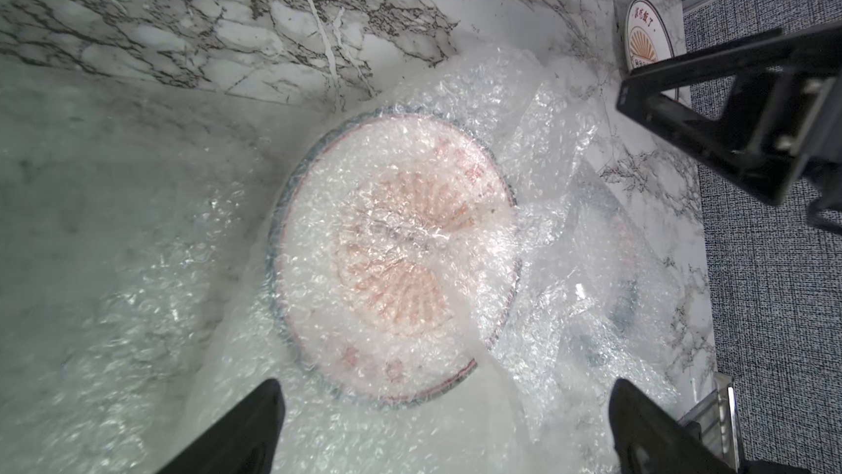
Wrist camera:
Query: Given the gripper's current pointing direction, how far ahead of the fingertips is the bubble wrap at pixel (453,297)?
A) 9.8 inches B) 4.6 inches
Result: B)
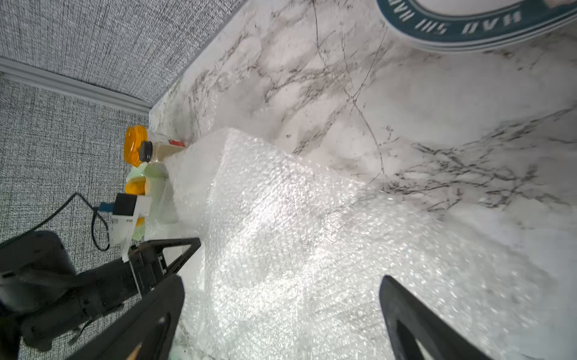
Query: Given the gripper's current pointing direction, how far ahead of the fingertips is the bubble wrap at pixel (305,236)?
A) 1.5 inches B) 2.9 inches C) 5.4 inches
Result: C)
